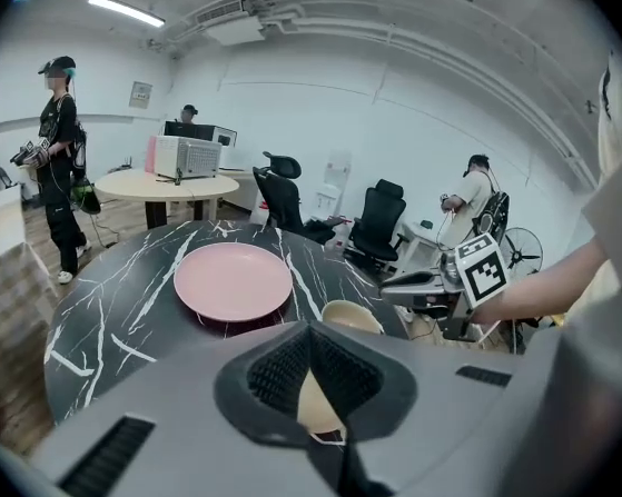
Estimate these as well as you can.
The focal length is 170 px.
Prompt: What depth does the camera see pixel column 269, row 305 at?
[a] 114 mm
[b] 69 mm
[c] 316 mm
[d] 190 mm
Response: [c]

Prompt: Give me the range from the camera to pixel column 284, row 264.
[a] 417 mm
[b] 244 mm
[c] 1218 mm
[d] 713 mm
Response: [a]

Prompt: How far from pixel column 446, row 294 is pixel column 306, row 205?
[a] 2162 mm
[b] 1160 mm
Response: [a]

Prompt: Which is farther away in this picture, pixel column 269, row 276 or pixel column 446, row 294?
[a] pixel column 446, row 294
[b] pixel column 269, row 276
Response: [b]

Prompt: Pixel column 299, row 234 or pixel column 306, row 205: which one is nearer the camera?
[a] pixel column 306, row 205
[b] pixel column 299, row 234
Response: [b]

